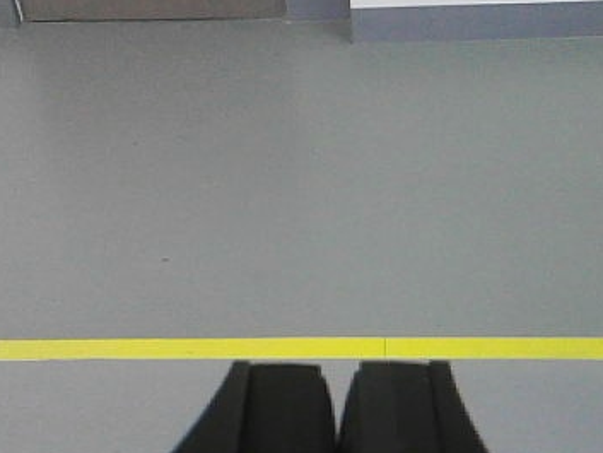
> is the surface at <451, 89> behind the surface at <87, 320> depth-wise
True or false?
True
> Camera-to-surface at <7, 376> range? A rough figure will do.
Roughly 5 ft
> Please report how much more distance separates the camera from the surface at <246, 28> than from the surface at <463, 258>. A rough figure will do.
Roughly 4 ft
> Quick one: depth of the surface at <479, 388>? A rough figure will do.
Roughly 4 ft
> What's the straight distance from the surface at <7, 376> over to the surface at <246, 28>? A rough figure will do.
Roughly 5 ft
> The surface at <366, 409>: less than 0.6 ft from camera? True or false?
True
